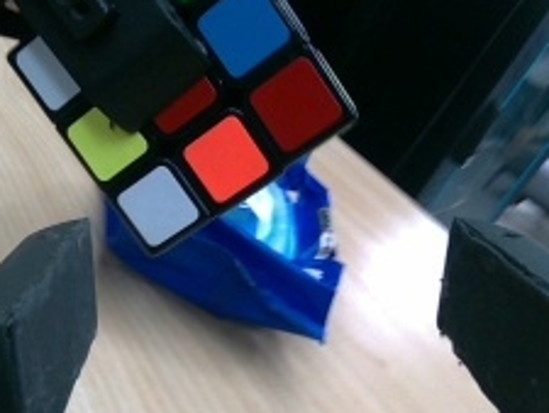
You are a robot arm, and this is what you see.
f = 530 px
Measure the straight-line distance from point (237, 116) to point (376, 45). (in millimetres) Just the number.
1379

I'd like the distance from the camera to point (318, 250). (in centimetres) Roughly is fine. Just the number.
32

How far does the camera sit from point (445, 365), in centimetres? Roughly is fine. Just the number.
33

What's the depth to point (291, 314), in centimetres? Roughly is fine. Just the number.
24

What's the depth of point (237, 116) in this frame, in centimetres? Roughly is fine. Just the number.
11

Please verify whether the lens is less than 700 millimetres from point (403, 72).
No

